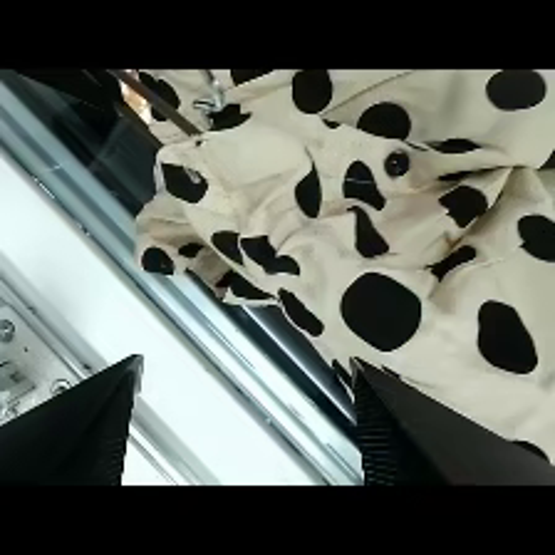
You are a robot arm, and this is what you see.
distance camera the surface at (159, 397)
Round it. 49 centimeters
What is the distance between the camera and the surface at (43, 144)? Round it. 50 centimeters
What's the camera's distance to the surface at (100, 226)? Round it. 50 centimeters
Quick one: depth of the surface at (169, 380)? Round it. 49 centimeters
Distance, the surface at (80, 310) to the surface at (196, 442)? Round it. 16 centimeters
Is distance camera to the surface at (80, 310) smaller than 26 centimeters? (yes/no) No
